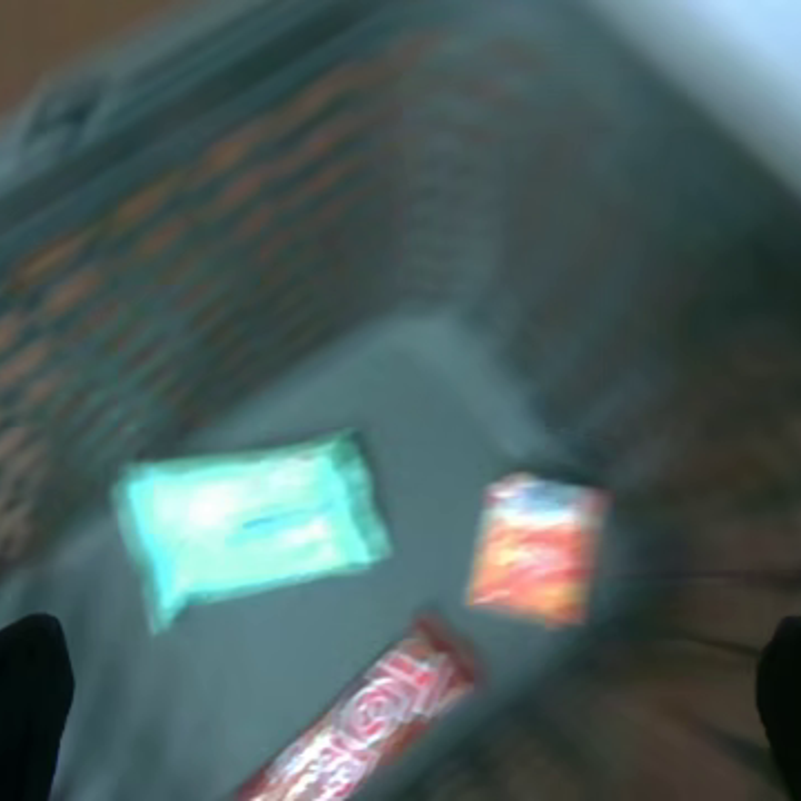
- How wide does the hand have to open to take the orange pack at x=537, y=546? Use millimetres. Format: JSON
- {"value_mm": 68}
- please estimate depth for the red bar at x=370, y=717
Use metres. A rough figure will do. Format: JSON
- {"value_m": 0.39}
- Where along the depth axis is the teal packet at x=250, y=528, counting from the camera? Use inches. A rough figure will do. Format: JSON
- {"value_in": 16}
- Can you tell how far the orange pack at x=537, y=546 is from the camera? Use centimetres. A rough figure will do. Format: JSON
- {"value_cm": 41}
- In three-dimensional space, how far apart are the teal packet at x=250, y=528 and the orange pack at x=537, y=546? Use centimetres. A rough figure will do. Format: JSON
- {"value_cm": 16}
